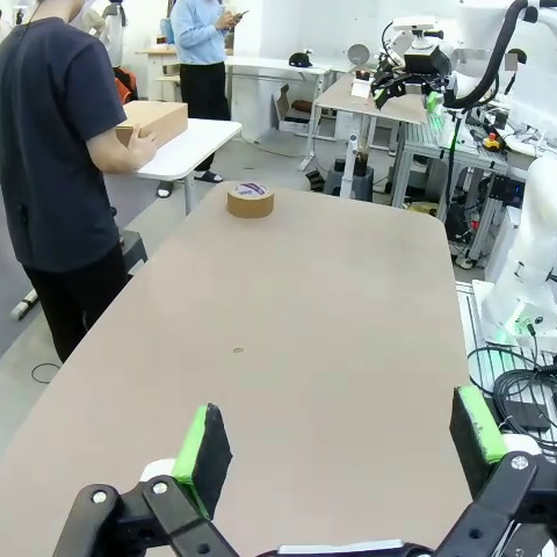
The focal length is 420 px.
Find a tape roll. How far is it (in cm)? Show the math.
Pixel: (250, 201)
Edges: (226, 200), (274, 200)
Apparent span = 274 - 226 = 48 px
Real span: about 10.8 cm
Distance = focal length * real span / apparent span = 420 * 10.8 / 48 = 94.5 cm
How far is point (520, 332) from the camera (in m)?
0.894
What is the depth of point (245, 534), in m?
0.395
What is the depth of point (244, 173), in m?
3.500
